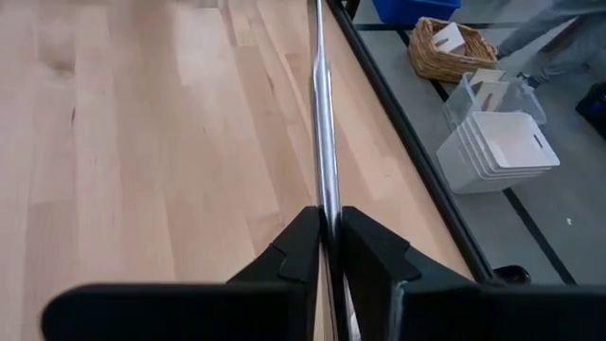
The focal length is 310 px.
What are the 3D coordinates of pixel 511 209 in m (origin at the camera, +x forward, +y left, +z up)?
(1.622, -1.113, -0.220)

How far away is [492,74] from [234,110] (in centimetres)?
174.2

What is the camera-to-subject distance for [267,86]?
520mm

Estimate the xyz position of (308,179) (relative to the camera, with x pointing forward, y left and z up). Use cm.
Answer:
(45.0, -0.9, -1.6)

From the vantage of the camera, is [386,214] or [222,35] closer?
[386,214]

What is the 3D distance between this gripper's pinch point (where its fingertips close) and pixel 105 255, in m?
0.336

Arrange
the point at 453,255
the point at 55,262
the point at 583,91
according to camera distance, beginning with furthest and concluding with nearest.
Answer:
the point at 583,91
the point at 453,255
the point at 55,262

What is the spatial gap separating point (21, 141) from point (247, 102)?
29.4 centimetres

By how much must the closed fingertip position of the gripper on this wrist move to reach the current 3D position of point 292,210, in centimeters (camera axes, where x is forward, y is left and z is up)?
(31.1, 2.4, -3.9)

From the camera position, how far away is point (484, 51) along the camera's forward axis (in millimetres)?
1910

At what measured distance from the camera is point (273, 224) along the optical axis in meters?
0.405

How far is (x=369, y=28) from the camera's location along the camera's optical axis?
6.965 ft

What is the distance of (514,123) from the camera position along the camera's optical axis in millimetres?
1499

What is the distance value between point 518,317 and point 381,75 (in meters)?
0.589

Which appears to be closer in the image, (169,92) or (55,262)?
(55,262)

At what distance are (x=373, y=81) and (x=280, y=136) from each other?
0.739 ft

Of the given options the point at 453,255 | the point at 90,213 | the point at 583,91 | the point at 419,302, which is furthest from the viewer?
the point at 583,91

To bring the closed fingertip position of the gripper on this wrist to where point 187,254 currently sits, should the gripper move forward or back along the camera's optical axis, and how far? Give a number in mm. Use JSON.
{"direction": "forward", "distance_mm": 253}

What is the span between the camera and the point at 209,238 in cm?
37.7

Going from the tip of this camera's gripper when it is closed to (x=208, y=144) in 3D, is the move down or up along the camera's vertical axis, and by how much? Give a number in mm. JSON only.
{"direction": "up", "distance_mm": 53}

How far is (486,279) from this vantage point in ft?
1.381

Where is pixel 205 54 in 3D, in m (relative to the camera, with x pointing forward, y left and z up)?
(0.524, 0.164, 0.194)

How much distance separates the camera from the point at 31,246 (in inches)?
12.93

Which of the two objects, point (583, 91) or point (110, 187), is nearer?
point (110, 187)

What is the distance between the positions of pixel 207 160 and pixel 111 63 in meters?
0.223

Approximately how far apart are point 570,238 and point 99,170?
2114mm

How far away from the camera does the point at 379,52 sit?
2.010 m
